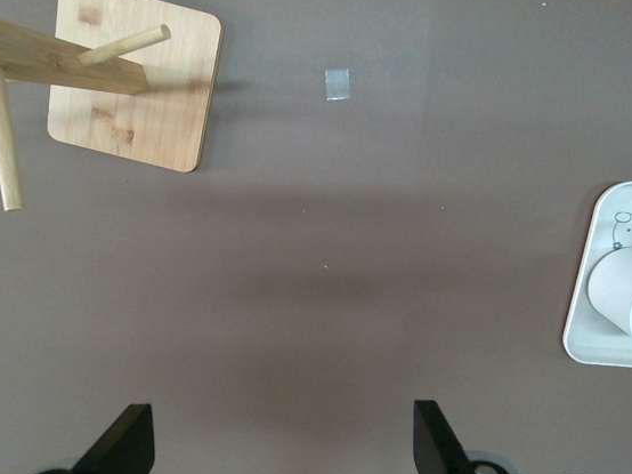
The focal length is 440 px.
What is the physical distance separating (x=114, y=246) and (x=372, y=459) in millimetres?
418

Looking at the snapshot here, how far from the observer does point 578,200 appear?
0.485 meters

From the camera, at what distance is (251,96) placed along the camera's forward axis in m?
0.460

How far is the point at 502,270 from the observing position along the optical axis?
0.505 metres

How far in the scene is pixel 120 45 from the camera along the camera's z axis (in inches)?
12.07

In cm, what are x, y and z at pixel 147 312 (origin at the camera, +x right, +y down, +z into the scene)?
(-20.0, 8.9, 52.1)

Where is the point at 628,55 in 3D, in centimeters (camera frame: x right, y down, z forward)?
(31.6, -18.4, 44.8)

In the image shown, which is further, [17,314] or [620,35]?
[17,314]

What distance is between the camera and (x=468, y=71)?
45.3cm

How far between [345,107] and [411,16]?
109 millimetres

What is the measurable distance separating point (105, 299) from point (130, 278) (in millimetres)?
43

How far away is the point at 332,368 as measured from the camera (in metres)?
0.537

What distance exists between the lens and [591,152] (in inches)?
18.57

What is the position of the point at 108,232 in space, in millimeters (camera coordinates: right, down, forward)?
(-234, -5, 497)

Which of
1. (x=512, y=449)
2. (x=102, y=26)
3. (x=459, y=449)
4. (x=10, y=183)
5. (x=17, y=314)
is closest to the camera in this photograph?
(x=459, y=449)

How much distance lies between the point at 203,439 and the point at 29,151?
0.401m

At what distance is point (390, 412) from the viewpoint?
55.1cm

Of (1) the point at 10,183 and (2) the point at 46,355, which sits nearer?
(1) the point at 10,183

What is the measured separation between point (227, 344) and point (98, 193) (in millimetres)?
226

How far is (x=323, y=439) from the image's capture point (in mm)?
562

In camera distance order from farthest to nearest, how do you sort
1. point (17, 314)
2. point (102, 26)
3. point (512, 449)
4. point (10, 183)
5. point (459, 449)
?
point (512, 449) → point (17, 314) → point (102, 26) → point (10, 183) → point (459, 449)

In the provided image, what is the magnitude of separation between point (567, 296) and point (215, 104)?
0.452m

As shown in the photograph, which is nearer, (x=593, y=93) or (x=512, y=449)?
(x=593, y=93)
